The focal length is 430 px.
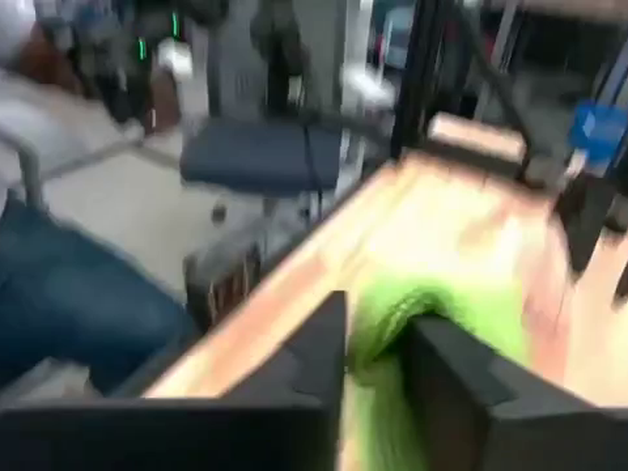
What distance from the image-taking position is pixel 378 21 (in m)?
2.24

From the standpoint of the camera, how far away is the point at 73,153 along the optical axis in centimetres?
231.0

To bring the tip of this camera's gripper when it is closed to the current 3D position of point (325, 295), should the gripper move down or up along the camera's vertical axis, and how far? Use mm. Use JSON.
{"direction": "down", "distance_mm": 38}

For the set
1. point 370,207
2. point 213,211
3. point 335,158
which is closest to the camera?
point 370,207

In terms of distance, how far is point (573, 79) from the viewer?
2.68 m

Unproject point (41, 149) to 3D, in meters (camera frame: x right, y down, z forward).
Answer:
(-0.478, -0.150, 0.760)

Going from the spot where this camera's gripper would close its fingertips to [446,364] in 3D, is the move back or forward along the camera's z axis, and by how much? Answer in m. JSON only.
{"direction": "back", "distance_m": 0.038}

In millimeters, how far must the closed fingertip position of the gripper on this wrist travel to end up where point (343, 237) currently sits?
372

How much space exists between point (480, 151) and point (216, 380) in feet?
1.77

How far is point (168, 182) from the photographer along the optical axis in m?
2.12

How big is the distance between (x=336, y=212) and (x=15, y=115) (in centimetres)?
72.1

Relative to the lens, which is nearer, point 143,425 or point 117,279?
point 143,425

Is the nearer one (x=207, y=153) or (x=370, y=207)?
(x=370, y=207)

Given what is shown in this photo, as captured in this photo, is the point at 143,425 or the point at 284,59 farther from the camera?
the point at 284,59

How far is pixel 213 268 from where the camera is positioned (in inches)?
13.62

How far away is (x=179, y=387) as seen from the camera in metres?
0.32

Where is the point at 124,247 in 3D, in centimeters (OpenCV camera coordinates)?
(-75.1, 5.0, 171.7)

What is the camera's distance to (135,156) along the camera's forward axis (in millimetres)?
2329

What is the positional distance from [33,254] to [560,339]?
2.461 ft

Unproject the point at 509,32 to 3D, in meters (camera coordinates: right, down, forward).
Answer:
(1.087, -1.130, 2.284)

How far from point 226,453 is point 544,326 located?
41.9 centimetres

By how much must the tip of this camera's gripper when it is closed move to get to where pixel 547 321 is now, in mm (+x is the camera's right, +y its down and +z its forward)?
(207, 63, 281)

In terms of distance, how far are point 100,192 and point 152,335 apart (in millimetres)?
1530

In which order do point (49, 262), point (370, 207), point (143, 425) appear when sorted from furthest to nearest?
point (49, 262) > point (370, 207) > point (143, 425)

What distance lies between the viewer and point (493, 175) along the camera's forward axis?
611 millimetres

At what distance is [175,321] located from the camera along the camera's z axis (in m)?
0.75

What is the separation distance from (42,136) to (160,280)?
0.86 meters
